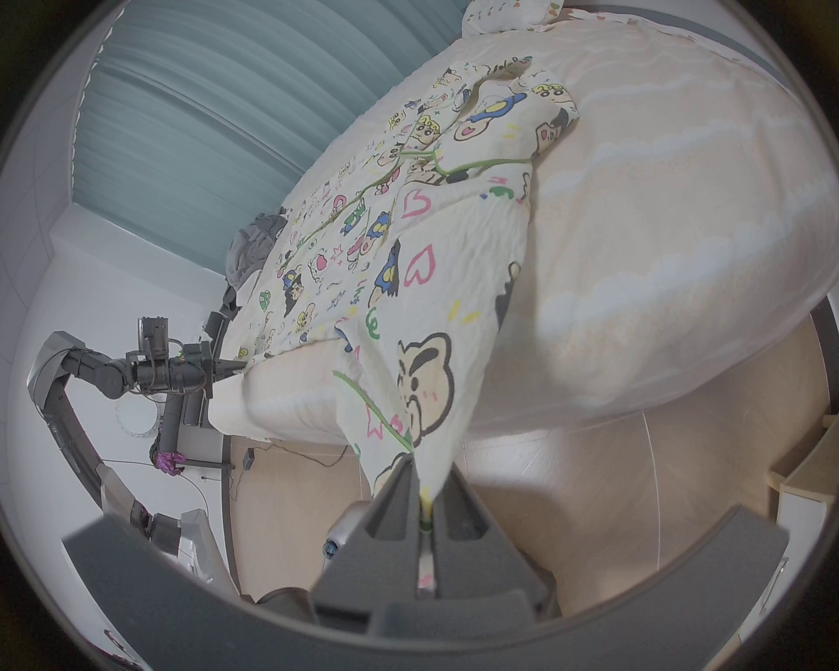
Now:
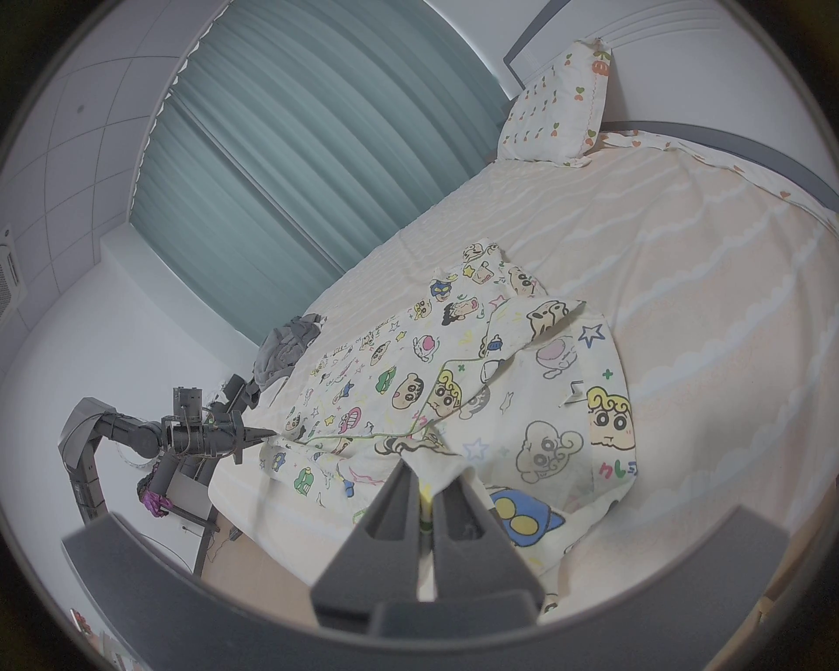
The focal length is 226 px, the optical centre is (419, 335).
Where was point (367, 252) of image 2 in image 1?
[328, 144]
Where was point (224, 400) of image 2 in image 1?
[208, 339]
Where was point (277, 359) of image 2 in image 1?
[248, 257]
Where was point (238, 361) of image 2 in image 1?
[212, 297]
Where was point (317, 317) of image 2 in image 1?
[283, 210]
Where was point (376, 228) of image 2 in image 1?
[335, 122]
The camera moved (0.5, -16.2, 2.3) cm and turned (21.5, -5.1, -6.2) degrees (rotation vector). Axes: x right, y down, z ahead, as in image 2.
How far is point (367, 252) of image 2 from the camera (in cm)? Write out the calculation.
In image 1: (328, 144)
Lens distortion: too large to triangulate
Estimated depth ≈ 164.1 cm
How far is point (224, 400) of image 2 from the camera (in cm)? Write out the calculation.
In image 1: (208, 339)
Lens distortion: too large to triangulate
Estimated depth ≈ 185.8 cm
